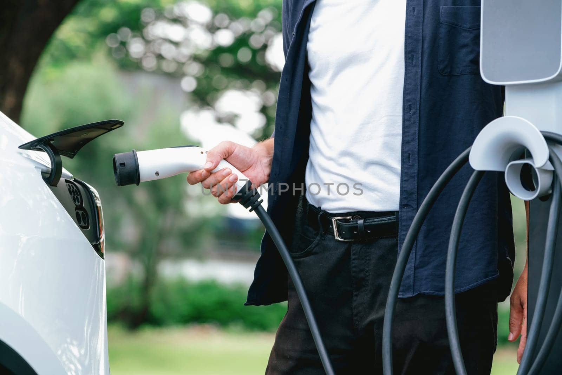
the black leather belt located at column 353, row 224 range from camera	1417 millimetres
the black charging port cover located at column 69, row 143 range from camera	1360 millimetres
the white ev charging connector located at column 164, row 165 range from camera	1479 millimetres
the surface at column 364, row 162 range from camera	1426 millimetres
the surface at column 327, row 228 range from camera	1473 millimetres
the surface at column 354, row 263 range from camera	1430 millimetres
